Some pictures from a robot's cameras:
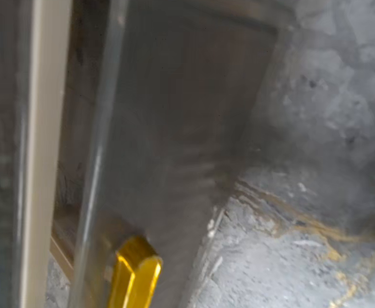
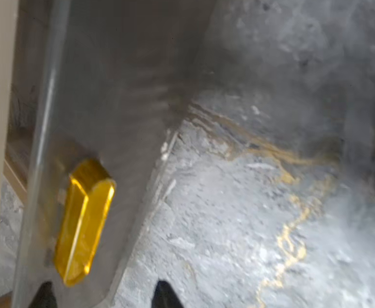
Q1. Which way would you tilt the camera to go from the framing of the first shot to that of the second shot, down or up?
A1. down

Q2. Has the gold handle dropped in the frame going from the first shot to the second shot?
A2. no

